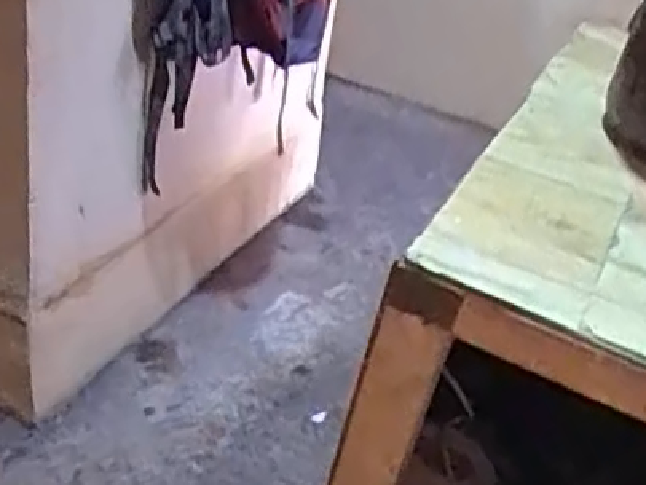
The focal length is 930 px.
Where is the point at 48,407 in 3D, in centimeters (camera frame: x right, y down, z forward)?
(-48.4, 29.1, 159.5)

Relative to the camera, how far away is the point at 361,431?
649 millimetres

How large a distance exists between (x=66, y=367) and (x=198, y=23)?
25.50 inches

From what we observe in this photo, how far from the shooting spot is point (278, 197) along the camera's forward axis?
7.436 ft

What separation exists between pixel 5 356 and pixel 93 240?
0.880ft

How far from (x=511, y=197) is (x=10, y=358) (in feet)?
3.836

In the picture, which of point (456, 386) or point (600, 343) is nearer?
point (600, 343)

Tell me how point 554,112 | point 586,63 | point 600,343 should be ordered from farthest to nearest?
point 586,63
point 554,112
point 600,343

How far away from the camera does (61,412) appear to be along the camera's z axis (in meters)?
1.638

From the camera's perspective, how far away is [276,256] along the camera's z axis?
218.7cm

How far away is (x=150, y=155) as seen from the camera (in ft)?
5.568

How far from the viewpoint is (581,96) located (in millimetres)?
848

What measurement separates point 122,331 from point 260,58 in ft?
2.019

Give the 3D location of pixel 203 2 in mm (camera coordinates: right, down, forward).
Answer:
(-204, -405, 1554)

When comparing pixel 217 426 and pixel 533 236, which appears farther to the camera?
pixel 217 426

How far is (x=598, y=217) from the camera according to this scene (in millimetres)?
666

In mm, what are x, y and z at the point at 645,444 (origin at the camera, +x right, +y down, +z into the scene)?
(265, 168, 800)

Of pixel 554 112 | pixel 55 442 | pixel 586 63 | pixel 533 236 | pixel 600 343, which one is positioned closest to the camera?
pixel 600 343

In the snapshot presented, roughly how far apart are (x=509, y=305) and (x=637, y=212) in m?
0.172

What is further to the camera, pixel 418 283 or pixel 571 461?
pixel 571 461

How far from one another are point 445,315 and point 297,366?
132.1cm

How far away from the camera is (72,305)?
5.251ft

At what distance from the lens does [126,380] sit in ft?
5.730
